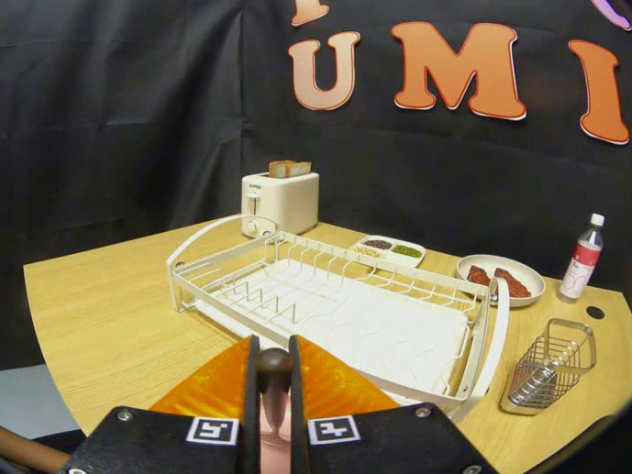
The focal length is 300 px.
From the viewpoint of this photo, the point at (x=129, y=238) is 89.6 centimeters away.
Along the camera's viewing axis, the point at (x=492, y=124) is 57.1 centimeters out.
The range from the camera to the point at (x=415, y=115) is 68.8 centimeters.
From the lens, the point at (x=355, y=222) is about 90.5 centimeters away.
